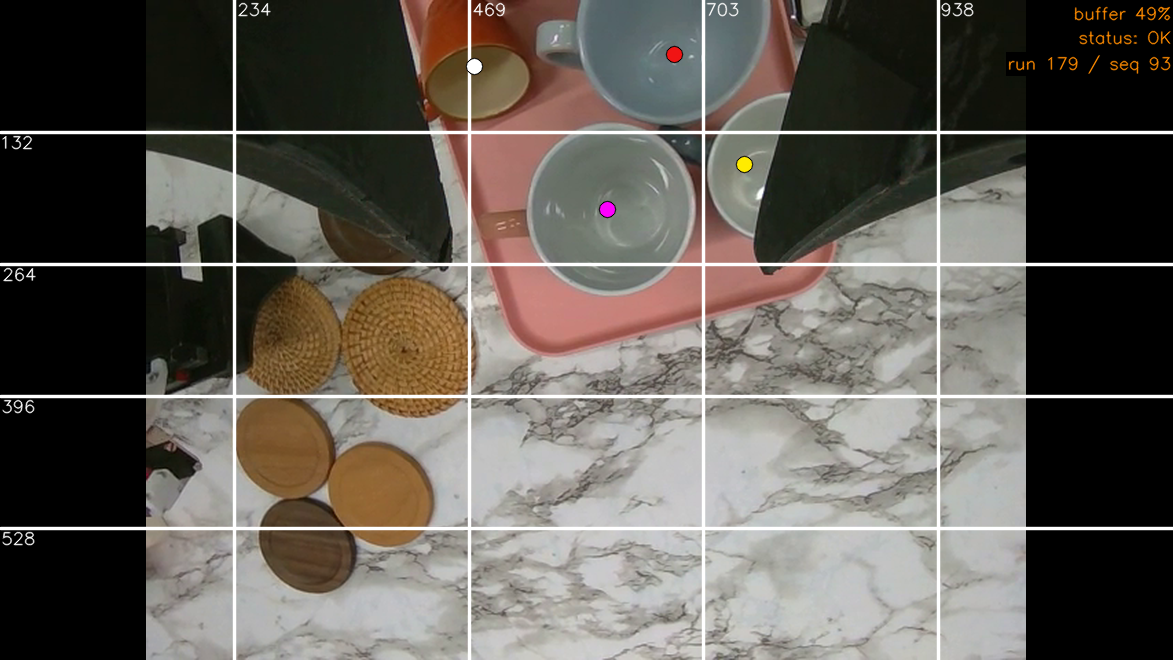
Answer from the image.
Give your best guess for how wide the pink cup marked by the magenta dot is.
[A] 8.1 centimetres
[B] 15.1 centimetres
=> [A] 8.1 centimetres
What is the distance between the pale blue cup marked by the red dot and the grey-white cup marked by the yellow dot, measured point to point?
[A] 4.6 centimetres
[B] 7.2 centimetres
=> [B] 7.2 centimetres
